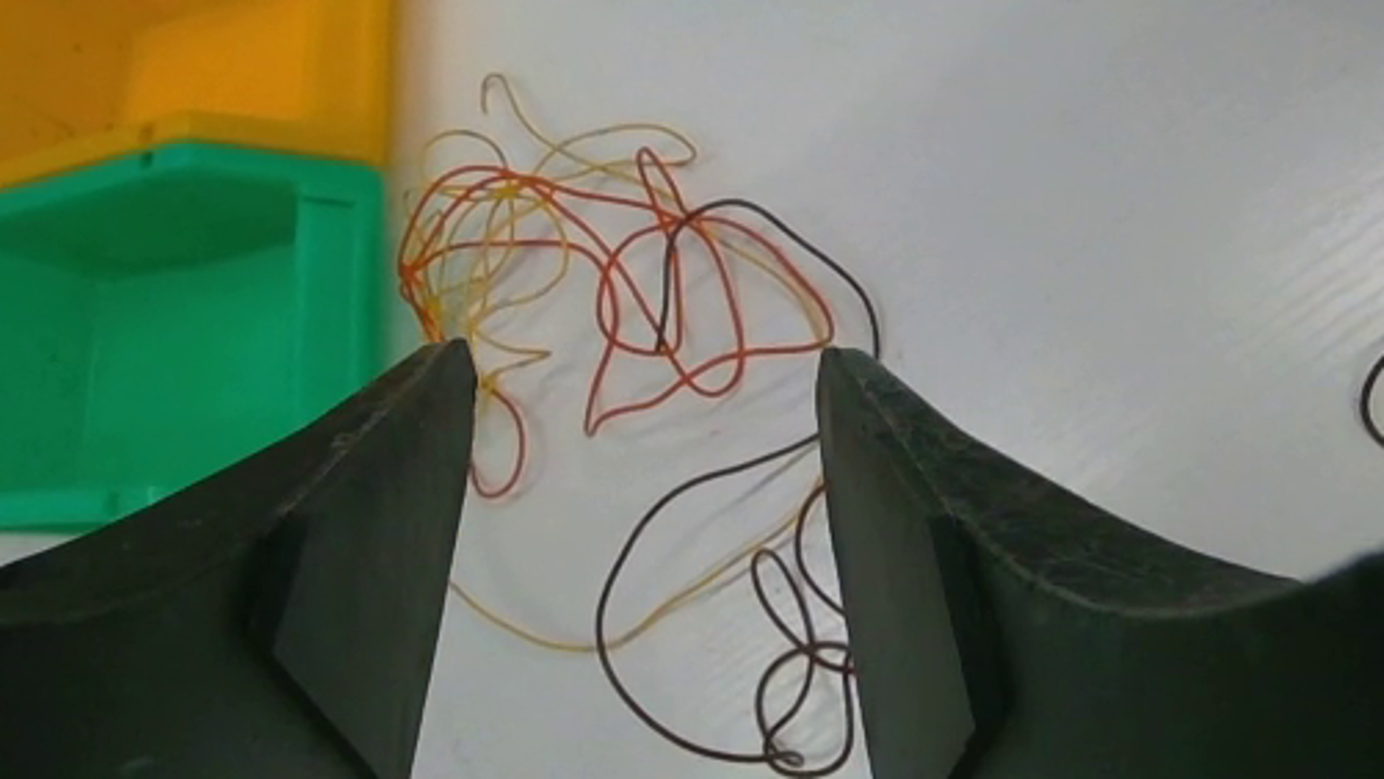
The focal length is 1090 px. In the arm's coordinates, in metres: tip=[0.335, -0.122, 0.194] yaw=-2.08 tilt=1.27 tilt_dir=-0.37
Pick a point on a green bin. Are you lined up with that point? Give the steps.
Green bin: pixel (98, 357)
Spot straight below the gripper: (935, 503)
Error right in the picture ≈ -0.344 m
Error up in the picture ≈ 0.078 m
Picture right, in the arm's axes = (cos(yaw), sin(yaw)) = (cos(-2.08), sin(-2.08)) = (-0.487, -0.873)
Picture up, in the arm's axes = (-sin(yaw), cos(yaw)) = (0.873, -0.487)
Move = error right × picture right + error up × picture up = -0.344 × (-0.487, -0.873) + 0.078 × (0.873, -0.487) = (0.236, 0.262) m
New position = tip + move = (0.335, -0.122) + (0.236, 0.262) = (0.571, 0.140) m
Length of the move = √(0.236² + 0.262²) = 0.353 m
Lined up (within 0.02 m)? 0.353 ≥ 0.02, so no
